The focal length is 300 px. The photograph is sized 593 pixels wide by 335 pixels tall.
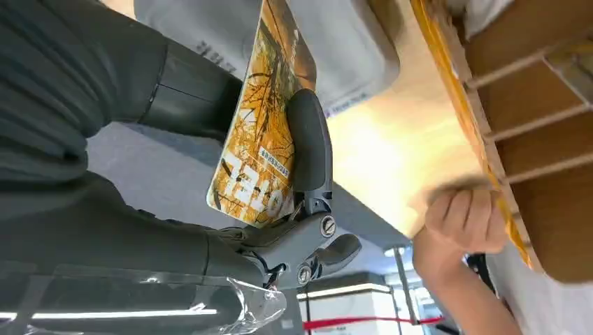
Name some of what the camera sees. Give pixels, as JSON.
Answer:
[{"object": "card", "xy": [262, 132]}]

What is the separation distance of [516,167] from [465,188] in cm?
31.3

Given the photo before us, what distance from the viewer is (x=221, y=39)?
15.0cm

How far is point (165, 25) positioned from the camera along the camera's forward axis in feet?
0.464

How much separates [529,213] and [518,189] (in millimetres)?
16

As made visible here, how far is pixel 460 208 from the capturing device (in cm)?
38.0

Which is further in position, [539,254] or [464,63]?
[539,254]

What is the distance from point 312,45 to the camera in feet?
0.493

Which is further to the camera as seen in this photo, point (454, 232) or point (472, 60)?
point (454, 232)

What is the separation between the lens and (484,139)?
121 millimetres

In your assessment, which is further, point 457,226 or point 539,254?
point 457,226

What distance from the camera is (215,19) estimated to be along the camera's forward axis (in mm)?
141

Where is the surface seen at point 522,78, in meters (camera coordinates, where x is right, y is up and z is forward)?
(0.086, 0.035, 0.114)

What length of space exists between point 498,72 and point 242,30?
111 millimetres

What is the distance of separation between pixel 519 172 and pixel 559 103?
0.034 metres

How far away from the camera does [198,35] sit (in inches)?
5.80

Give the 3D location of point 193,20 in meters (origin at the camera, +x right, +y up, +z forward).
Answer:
(-0.049, 0.070, 0.141)

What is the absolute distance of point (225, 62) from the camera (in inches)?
6.36
